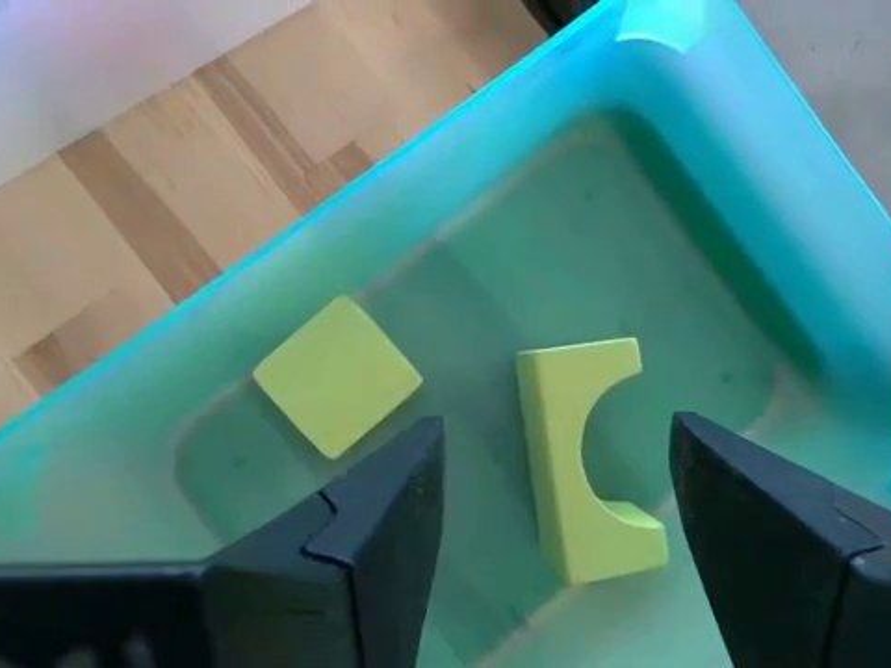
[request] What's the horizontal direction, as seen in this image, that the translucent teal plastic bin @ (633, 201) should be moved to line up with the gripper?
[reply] Left
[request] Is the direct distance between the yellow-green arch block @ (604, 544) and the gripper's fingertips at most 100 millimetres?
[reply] Yes
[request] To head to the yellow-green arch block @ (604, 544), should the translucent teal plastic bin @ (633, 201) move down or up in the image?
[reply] Down
